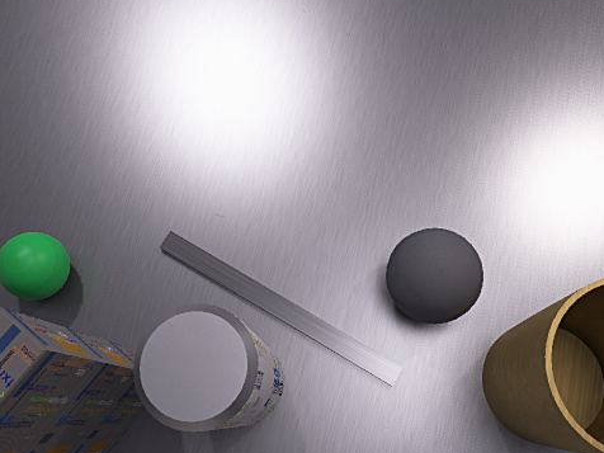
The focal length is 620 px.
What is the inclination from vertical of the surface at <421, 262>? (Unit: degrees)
68
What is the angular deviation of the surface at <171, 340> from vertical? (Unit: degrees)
90
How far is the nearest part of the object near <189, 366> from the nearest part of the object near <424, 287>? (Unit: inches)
3
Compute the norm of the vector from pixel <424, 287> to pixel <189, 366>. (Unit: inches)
6
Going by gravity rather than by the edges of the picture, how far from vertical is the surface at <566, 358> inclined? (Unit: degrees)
90
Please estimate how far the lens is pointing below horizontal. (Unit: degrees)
73
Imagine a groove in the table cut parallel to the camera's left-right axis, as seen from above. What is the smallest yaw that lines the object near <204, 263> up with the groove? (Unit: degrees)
31
